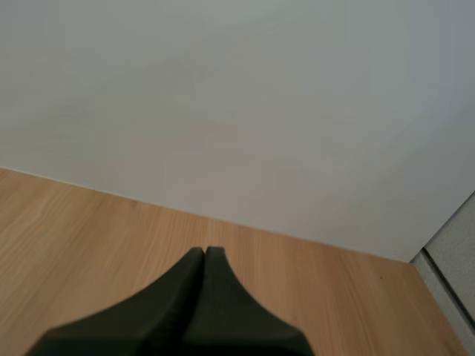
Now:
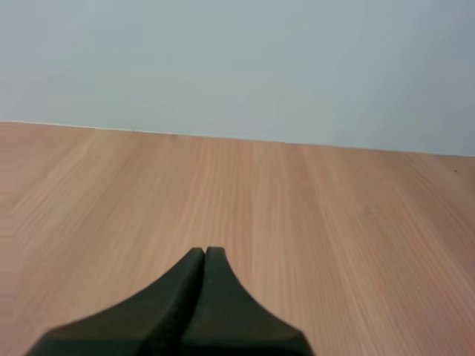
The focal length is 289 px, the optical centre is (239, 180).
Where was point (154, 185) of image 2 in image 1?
[102, 267]
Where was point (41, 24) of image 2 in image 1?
[15, 86]
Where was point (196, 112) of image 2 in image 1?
[158, 185]
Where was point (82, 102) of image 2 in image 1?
[46, 156]
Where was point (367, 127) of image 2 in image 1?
[313, 223]
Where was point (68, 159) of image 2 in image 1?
[20, 220]
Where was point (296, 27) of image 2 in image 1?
[262, 137]
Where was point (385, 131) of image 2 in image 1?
[328, 228]
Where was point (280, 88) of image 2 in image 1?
[240, 180]
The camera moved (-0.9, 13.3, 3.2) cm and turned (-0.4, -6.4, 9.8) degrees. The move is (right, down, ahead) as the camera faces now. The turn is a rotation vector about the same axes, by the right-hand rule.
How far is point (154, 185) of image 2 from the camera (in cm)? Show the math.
In image 1: (102, 267)
Lens distortion: small
With the camera's turn undone = (102, 267) rotated by (0.4, 6.4, -9.8) degrees = (155, 280)
Parallax in y = 280 − 185 = 95 px
Pixels from centre = 280 − 180 = 100 px
Depth = (focal length × move down − pixels from centre × move ahead) ÷ parallax = (289 × 13.3 − 100 × 3.2) ÷ 95 = (3843.7 − 320) ÷ 95 = 3523.7 ÷ 95 = 37.1 cm
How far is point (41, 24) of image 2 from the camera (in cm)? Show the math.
In image 1: (15, 86)
Lens distortion: small
With the camera's turn undone = (15, 86) rotated by (0.4, 6.4, -9.8) degrees = (51, 125)
Parallax in y = 125 − 24 = 101 px
Pixels from centre = 125 − 180 = -55 px
Depth = (focal length × move down − pixels from centre × move ahead) ÷ parallax = (289 × 13.3 − (-55) × 3.2) ÷ 101 = (3843.7 − (-176)) ÷ 101 = 4019.7 ÷ 101 = 39.8 cm
